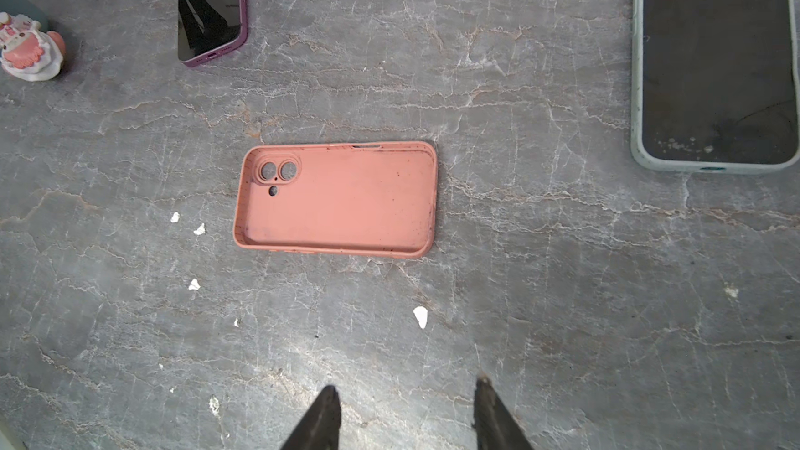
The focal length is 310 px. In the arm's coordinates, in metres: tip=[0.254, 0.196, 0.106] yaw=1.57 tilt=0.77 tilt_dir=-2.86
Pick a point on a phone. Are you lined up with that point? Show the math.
Phone: pixel (232, 7)
Going straight down, the gripper lands at: (443, 361)
Offset right in the image ≈ -0.182 m
Offset up in the image ≈ 0.285 m
Image right, in the arm's axes = (cos(yaw), sin(yaw)) = (cos(1.57), sin(1.57)) = (0.001, 1.000)
Image up, in the arm's axes = (-sin(yaw), cos(yaw)) = (-1.000, 0.001)
Move = offset right × image right + offset up × image up = -0.182 × (0.001, 1.000) + 0.285 × (-1.000, 0.001) = (-0.285, -0.182) m
Goal = tip + move = (0.254, 0.196) + (-0.285, -0.182) = (-0.031, 0.014) m
Length of the move = √((-0.285)² + (-0.182)²) = 0.338 m
Lined up (within 0.02 m)? 0.338 ≥ 0.02, so no
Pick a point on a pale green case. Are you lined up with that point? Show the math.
Pale green case: pixel (717, 69)
Going straight down, the gripper lands at: (443, 361)
Offset right in the image ≈ 0.165 m
Offset up in the image ≈ 0.152 m
Image right, in the arm's axes = (cos(yaw), sin(yaw)) = (cos(1.57), sin(1.57)) = (0.001, 1.000)
Image up, in the arm's axes = (-sin(yaw), cos(yaw)) = (-1.000, 0.001)
Move = offset right × image right + offset up × image up = 0.165 × (0.001, 1.000) + 0.152 × (-1.000, 0.001) = (-0.152, 0.165) m
Goal = tip + move = (0.254, 0.196) + (-0.152, 0.165) = (0.102, 0.361) m
Length of the move = √((-0.152)² + 0.165²) = 0.224 m
Lined up (within 0.02 m)? 0.224 ≥ 0.02, so no
